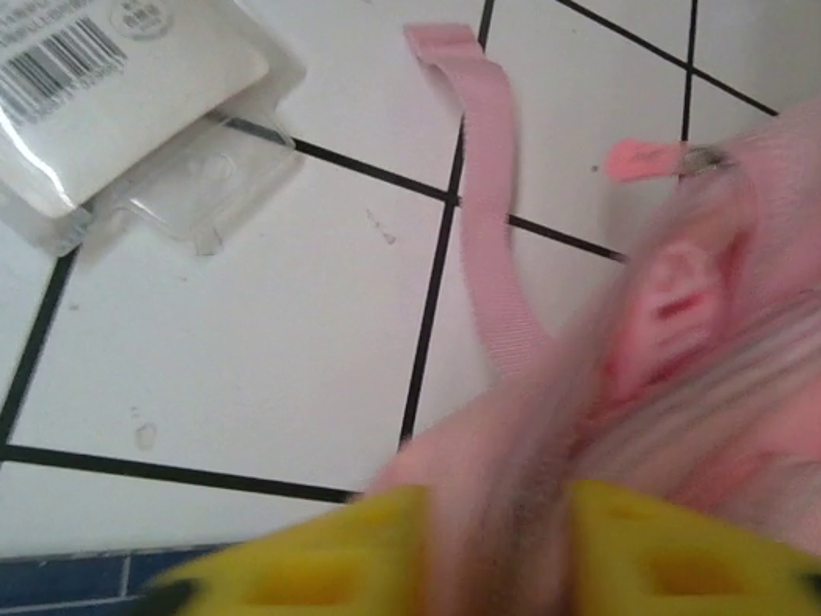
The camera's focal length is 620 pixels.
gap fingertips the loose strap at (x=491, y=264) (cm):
12.8
